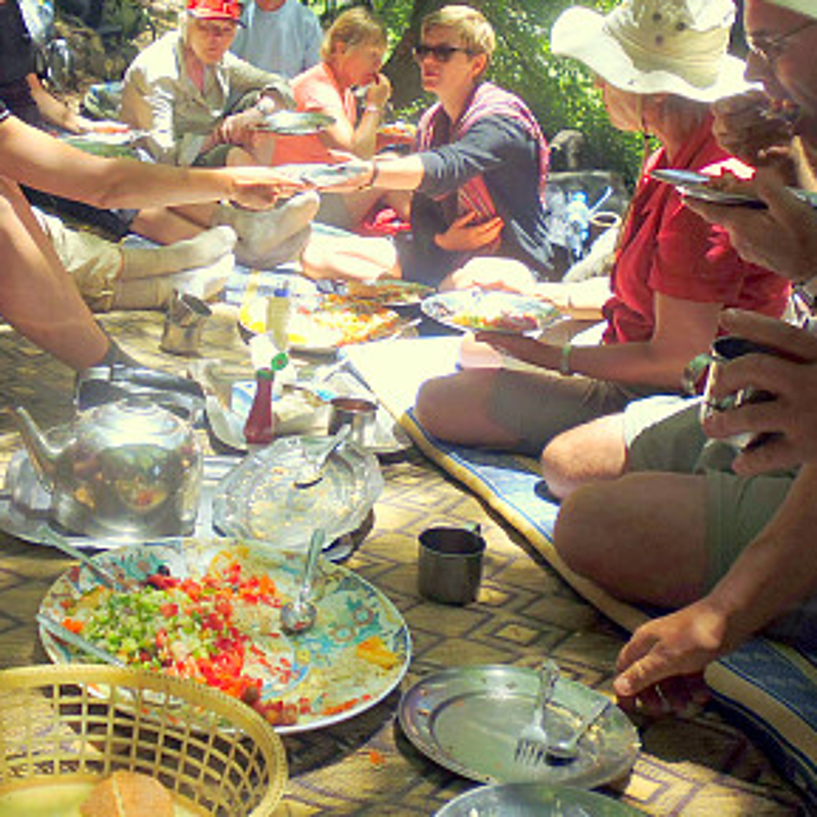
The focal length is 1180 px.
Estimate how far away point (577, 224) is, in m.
5.88
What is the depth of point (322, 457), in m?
3.07
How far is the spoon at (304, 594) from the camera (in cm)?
248.8
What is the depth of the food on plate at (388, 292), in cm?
522.7
